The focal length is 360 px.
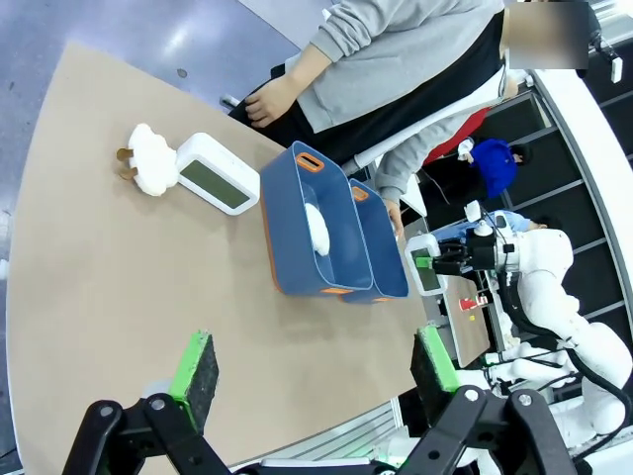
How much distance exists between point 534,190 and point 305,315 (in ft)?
12.565

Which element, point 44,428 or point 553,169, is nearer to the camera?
point 44,428

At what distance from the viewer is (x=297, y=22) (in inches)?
118.06

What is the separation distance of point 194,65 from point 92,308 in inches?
82.07

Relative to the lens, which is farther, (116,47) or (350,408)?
(116,47)

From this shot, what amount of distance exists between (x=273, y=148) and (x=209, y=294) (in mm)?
389

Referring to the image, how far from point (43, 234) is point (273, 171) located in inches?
16.49

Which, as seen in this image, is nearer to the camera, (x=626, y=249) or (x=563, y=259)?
(x=563, y=259)

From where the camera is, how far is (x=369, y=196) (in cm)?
91.8

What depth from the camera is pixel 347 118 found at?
0.831m

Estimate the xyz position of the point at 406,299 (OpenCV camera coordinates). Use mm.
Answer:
(278, 175, 1078)

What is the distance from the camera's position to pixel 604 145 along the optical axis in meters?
2.913

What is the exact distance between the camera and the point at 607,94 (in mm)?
2860

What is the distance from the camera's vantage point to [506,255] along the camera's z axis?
2.187ft

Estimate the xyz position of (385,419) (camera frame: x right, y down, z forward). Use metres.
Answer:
(0.220, 0.560, 1.033)

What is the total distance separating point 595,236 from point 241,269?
4051 mm

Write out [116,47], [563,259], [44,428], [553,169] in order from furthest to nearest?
1. [553,169]
2. [116,47]
3. [563,259]
4. [44,428]

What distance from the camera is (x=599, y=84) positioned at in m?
2.910

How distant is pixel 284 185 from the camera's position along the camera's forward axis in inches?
24.39

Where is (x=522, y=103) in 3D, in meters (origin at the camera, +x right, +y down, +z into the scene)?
(2.455, -1.657, 3.544)

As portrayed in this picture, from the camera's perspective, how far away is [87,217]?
360mm

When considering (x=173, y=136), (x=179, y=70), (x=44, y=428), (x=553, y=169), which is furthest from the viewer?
(x=553, y=169)

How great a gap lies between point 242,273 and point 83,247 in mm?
257
